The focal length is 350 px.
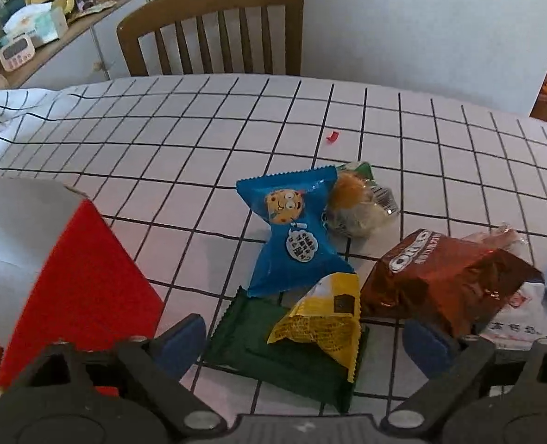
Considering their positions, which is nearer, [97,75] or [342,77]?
[97,75]

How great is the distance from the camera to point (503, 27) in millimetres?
735

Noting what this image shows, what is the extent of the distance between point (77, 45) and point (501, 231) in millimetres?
849

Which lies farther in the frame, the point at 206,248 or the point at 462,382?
the point at 206,248

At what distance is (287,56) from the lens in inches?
33.19

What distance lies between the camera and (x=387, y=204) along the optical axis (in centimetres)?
22.4

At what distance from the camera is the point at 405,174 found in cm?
28.1

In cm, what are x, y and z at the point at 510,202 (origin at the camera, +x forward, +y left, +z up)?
(25.4, -20.7, 1.9)

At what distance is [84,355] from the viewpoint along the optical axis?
0.273 feet

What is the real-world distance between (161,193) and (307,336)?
18.2 centimetres

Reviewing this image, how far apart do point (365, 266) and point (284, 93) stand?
0.751ft

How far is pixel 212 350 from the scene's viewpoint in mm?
190

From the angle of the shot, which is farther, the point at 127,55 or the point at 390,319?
the point at 127,55

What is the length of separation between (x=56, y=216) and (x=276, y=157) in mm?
193

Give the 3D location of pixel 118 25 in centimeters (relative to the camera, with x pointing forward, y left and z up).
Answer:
(62.8, 35.3, 43.8)

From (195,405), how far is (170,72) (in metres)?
0.875

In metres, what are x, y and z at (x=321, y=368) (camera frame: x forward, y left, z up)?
(0.177, -0.025, -0.080)

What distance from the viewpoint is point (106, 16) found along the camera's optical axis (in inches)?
27.26

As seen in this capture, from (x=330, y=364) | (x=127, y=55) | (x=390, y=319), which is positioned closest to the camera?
(x=330, y=364)

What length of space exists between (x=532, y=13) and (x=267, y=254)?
1085mm

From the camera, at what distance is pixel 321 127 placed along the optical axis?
325 mm

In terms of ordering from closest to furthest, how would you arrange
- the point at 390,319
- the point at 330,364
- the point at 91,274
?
1. the point at 91,274
2. the point at 330,364
3. the point at 390,319

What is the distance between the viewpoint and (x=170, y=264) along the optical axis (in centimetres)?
24.2
